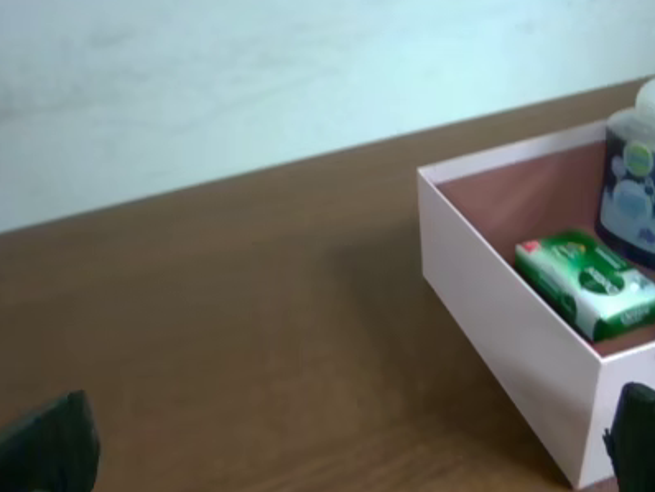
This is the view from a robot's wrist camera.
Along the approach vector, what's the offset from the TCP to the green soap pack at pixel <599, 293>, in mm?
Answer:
About 210 mm, forward only.
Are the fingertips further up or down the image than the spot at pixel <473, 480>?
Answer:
The fingertips are further up in the image.
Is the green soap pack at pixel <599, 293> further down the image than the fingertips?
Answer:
No.
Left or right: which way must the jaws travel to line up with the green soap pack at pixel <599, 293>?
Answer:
Going by the photo, right.
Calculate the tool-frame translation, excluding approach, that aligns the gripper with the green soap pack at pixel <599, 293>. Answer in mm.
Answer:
Move the gripper 150 mm right and 111 mm down.
